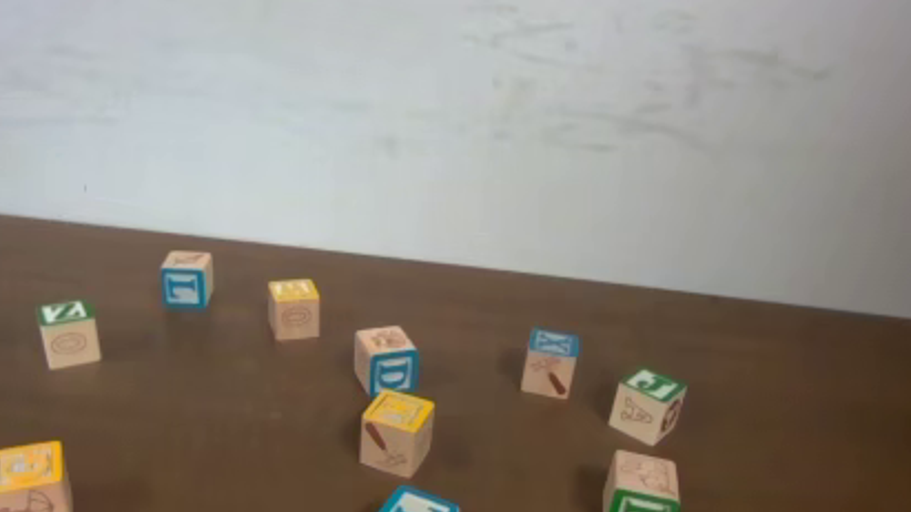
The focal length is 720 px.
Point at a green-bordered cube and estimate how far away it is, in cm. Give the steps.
Location: (652, 393)
Edge pixels: (637, 438), (658, 375)
Size in the image = sqrt((658 - 637)**2 + (438 - 375)**2) = 66 px
Real size ~ 4.0 cm
Distance = focal length * real size / size in the image = 720 * 4.0 / 66 = 43.6 cm
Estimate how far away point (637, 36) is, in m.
0.53
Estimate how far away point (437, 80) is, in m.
0.56
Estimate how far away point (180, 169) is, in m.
0.61
